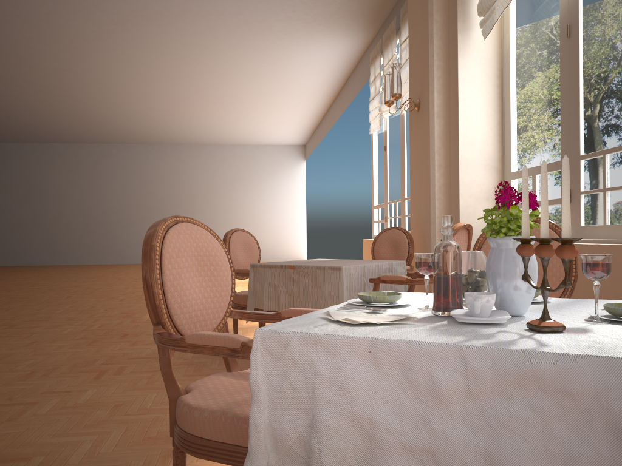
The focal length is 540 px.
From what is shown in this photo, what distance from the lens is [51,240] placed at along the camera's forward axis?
17621 mm

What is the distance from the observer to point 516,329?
103 centimetres

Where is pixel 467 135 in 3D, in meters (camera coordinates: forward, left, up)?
(4.07, -1.18, 0.79)

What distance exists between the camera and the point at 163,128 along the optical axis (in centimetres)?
1543

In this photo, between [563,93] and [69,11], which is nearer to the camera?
[563,93]

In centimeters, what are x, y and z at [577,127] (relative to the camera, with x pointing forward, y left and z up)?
(318, -157, 66)

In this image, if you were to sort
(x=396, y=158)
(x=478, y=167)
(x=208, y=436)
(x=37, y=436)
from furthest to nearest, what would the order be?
(x=396, y=158)
(x=478, y=167)
(x=37, y=436)
(x=208, y=436)

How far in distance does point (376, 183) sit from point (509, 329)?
723cm

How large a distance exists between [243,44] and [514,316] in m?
8.45

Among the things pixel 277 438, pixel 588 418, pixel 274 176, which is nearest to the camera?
pixel 588 418

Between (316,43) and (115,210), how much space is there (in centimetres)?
1140

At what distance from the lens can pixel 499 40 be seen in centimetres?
410

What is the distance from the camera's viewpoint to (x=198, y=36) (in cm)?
839

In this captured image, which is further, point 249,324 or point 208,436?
point 249,324

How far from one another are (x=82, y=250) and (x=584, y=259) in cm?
1850

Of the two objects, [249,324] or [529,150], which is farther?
[249,324]

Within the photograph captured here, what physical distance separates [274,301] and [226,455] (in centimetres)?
226

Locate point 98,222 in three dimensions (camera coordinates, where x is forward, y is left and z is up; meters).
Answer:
(17.80, 7.02, 0.57)

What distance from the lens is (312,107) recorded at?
13.2m

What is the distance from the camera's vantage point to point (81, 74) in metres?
10.3

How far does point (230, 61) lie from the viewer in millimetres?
9635

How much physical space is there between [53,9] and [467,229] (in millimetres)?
6821

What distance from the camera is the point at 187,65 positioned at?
388 inches
